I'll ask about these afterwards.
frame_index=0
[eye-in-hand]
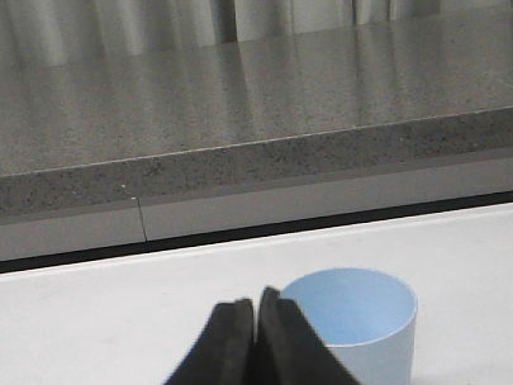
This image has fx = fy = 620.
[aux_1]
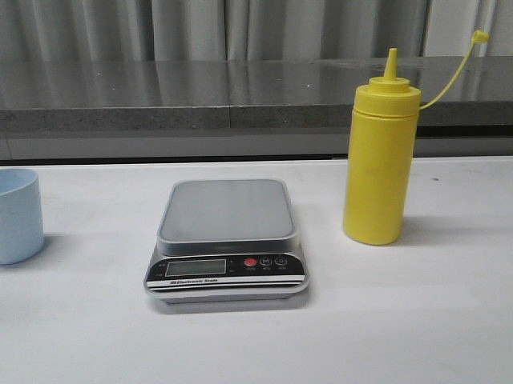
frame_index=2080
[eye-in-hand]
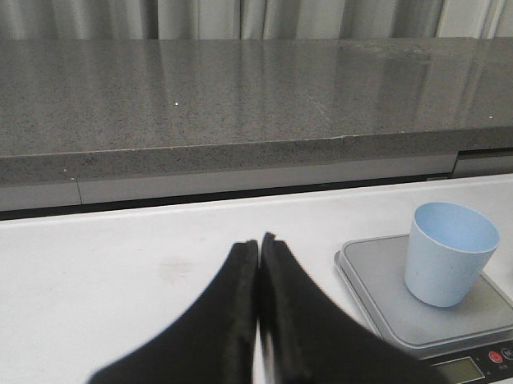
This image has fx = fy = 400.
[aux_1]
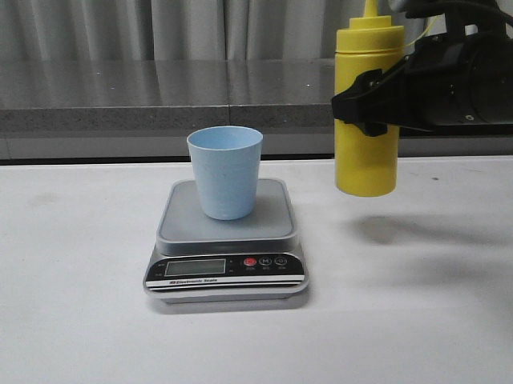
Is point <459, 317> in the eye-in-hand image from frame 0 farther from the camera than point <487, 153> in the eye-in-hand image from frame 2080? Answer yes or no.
no
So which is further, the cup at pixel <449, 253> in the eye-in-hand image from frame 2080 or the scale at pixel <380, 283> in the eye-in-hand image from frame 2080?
the scale
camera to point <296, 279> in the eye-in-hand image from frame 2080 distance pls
approximately 3.8 in
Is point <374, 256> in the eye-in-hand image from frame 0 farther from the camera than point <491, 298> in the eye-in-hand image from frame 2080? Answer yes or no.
yes
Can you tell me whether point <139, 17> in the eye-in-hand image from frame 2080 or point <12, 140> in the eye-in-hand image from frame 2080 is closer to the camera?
point <12, 140> in the eye-in-hand image from frame 2080
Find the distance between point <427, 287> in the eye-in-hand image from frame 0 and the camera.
approximately 18.9 in
